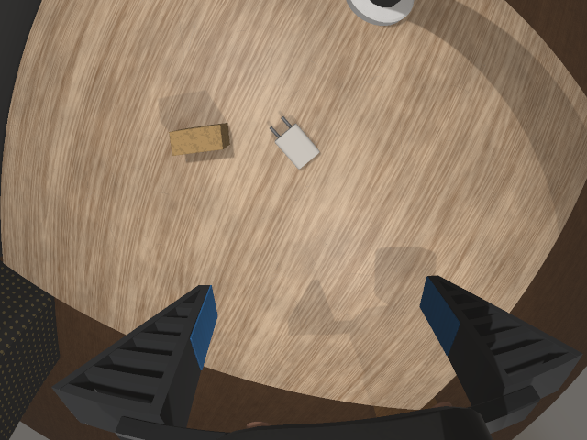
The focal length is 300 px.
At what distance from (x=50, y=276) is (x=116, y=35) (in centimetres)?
44.1

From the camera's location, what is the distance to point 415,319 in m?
0.486

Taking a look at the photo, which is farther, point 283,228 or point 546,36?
point 546,36

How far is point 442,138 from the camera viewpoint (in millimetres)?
372

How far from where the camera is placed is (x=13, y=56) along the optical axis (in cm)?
28.2

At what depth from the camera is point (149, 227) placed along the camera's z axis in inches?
15.76

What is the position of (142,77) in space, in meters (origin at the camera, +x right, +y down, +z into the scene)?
(-0.199, -0.188, 0.324)

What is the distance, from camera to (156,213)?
0.393 meters

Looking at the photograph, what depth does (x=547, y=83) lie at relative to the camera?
1.106 feet

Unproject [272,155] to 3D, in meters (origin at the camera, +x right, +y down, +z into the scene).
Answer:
(-0.026, -0.083, 0.373)

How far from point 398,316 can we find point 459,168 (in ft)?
0.890

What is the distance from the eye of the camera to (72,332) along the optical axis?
4.634ft

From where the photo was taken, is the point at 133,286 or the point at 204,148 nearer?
the point at 204,148

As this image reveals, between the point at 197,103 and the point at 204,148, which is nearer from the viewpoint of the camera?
the point at 204,148

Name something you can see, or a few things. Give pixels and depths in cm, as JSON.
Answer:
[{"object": "box", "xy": [199, 139], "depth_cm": 31.2}, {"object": "plug", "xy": [295, 145], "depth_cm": 35.4}]

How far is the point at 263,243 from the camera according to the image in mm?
417

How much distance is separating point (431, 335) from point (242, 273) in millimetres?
381

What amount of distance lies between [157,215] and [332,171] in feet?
0.831
